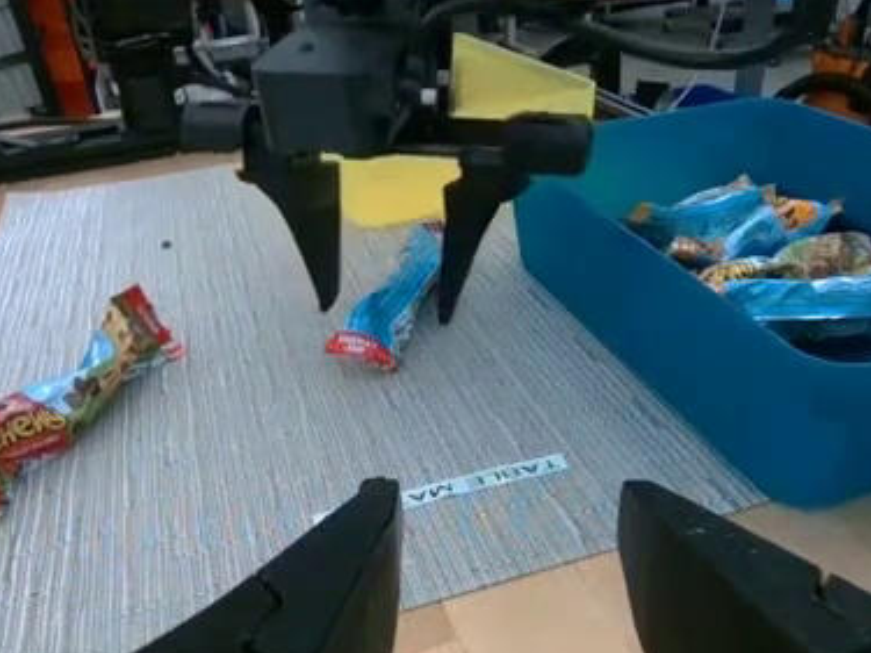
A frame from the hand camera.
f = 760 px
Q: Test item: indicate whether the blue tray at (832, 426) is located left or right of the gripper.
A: right
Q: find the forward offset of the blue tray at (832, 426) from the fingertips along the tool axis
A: approximately 12.4cm
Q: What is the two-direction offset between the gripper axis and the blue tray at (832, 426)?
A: 11.4cm right; 4.2cm down
